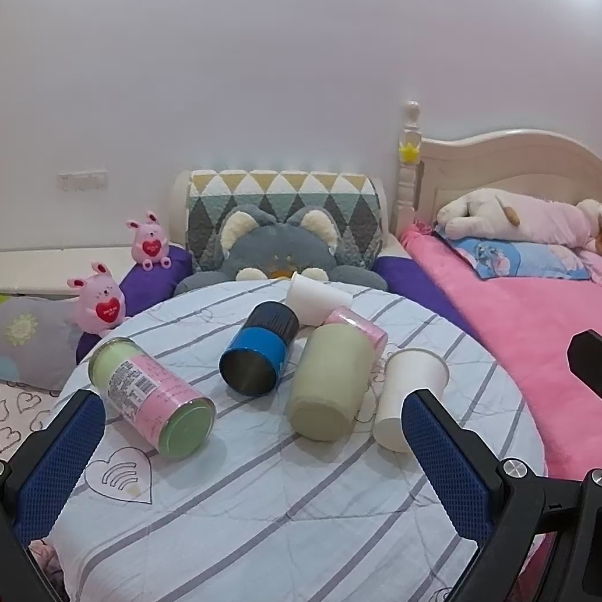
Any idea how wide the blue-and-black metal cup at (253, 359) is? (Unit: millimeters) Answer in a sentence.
The real-world width of the blue-and-black metal cup at (253, 359) is close to 59 mm.
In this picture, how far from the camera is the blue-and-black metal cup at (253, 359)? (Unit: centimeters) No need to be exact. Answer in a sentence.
The depth of the blue-and-black metal cup at (253, 359) is 36 cm.
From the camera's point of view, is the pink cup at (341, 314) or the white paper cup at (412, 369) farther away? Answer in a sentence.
Out of the white paper cup at (412, 369) and the pink cup at (341, 314), the one further from the camera is the pink cup.
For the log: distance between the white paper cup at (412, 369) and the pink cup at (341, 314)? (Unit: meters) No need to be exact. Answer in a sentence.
The white paper cup at (412, 369) and the pink cup at (341, 314) are 0.12 m apart.
